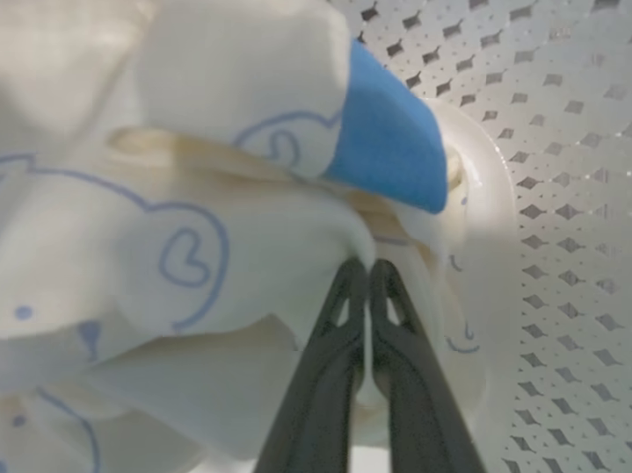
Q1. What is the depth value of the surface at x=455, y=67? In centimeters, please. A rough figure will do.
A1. 14 cm

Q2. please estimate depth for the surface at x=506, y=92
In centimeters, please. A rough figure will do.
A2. 13 cm

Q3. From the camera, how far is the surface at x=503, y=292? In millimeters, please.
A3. 159 mm

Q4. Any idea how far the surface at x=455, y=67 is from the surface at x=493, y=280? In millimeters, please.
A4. 81 mm

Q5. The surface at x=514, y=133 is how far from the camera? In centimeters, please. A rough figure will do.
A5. 14 cm

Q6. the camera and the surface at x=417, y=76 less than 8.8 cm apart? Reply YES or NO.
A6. NO

